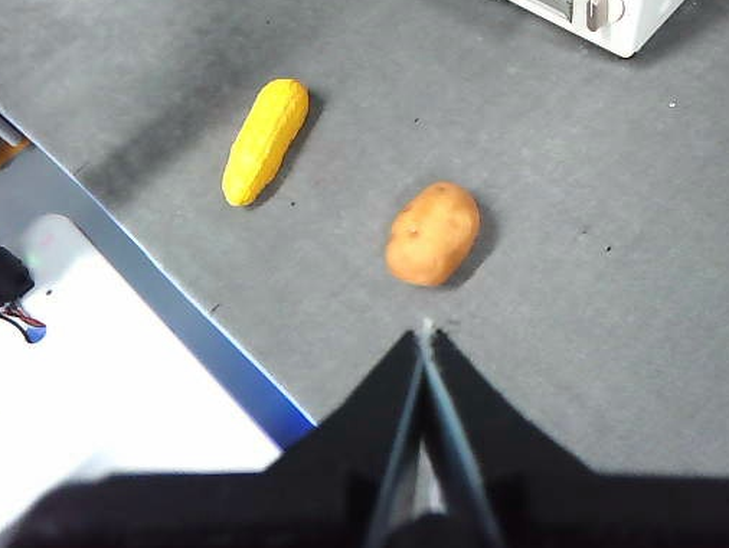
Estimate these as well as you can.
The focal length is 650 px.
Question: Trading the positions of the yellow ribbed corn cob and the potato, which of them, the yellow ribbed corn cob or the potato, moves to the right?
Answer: the yellow ribbed corn cob

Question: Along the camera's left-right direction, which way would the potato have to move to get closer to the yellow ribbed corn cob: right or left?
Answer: left

